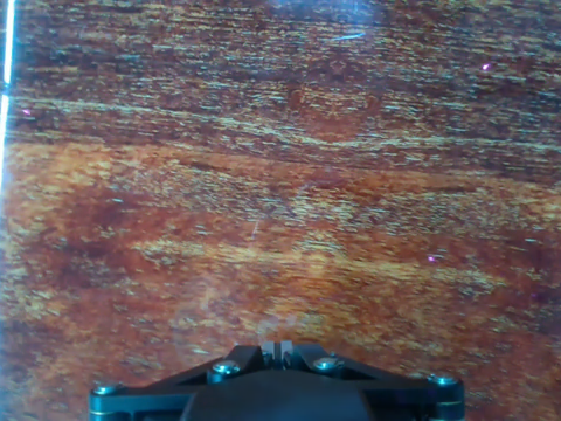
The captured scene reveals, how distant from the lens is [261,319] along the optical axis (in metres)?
0.27

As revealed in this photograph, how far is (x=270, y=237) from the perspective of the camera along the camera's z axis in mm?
268

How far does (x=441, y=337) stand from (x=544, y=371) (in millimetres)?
54

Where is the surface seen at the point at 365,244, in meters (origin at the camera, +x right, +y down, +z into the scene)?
(0.043, 0.017, 0.266)

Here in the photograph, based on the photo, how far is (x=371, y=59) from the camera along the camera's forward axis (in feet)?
0.86

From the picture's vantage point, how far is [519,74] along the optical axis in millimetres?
260

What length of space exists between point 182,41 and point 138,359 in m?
0.16

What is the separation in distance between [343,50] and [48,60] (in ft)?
0.48

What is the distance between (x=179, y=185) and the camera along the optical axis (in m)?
0.27

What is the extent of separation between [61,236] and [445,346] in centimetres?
20.2

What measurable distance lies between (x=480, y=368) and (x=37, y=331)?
0.23 metres

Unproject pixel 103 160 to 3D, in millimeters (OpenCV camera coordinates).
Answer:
(-89, -25, 268)

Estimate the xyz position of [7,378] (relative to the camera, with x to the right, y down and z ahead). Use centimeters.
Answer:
(-14.0, 8.6, 27.4)

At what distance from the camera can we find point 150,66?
265 mm

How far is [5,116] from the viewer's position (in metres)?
0.27

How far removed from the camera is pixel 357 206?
0.27 m

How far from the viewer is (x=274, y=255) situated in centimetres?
26.8

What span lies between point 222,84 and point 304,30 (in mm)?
49
